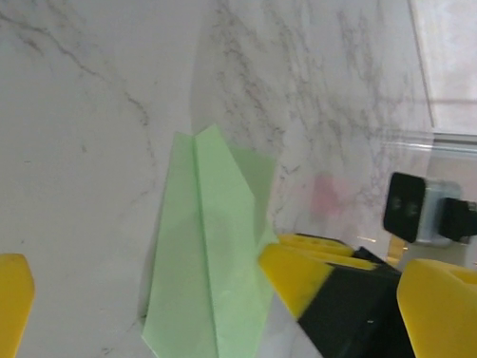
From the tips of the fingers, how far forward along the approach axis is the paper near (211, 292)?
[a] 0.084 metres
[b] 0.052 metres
a
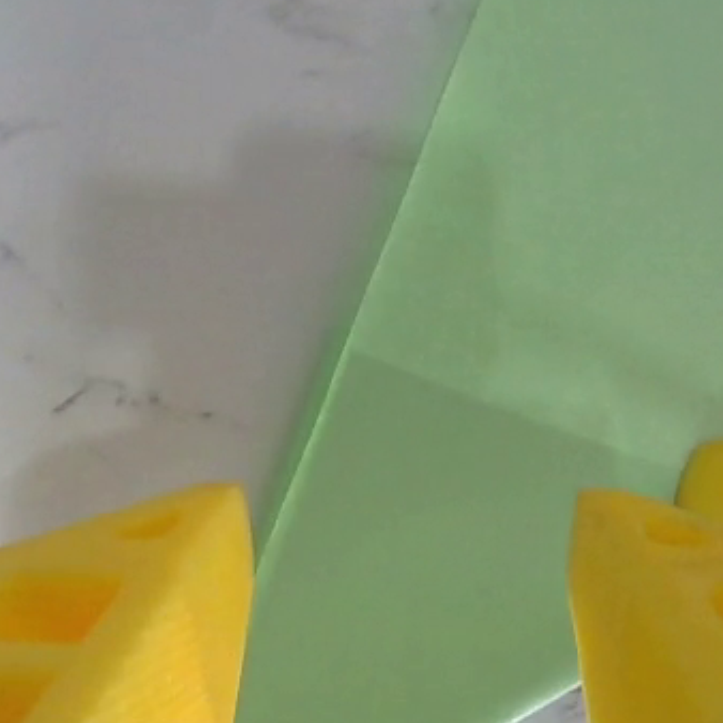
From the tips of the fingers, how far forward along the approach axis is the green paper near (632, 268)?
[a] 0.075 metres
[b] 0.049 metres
a
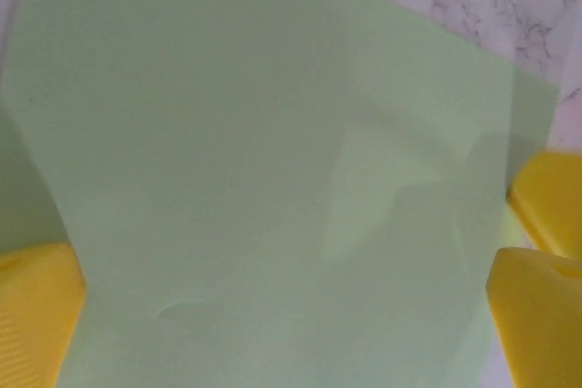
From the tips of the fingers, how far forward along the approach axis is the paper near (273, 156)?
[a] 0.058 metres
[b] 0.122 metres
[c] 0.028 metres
c
